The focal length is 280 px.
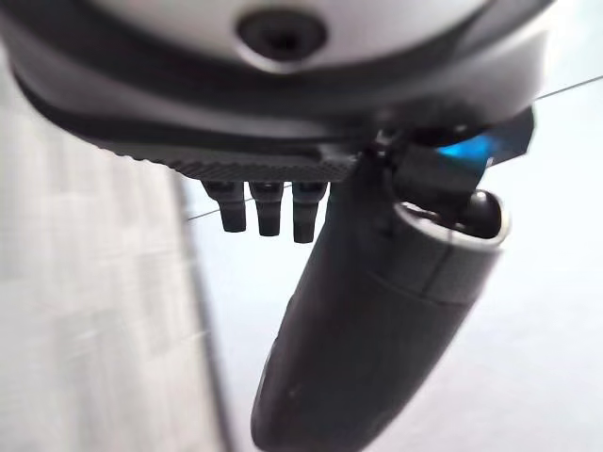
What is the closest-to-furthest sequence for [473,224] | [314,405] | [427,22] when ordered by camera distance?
[427,22] < [473,224] < [314,405]

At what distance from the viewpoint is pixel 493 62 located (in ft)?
0.131

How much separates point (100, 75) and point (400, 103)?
0.148 ft

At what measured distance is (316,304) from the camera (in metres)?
0.091

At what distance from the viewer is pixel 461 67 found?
0.040 m

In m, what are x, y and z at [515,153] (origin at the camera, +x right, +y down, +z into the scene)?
(0.059, -0.023, 0.079)

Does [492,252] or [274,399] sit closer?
[492,252]

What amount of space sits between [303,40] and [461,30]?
0.069ft

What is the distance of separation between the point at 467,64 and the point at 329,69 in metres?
0.019

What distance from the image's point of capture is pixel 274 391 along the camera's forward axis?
111mm

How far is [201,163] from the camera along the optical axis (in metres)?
0.060

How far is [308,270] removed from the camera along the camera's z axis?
8.5 centimetres

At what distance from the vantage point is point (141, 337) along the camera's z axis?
0.920 metres

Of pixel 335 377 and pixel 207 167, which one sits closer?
pixel 207 167

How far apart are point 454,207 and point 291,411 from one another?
10.4 cm

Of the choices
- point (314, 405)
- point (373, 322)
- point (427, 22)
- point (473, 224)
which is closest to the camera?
point (427, 22)

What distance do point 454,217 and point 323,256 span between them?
3.1cm

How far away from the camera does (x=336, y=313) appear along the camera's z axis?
3.62 inches

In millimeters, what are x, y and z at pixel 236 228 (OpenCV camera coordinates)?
(-32, -4, 139)

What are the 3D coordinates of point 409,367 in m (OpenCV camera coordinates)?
(0.036, 0.044, 0.095)

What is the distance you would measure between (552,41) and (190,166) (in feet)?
0.216

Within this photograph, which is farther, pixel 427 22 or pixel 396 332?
pixel 396 332

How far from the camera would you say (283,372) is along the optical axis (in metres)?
0.109
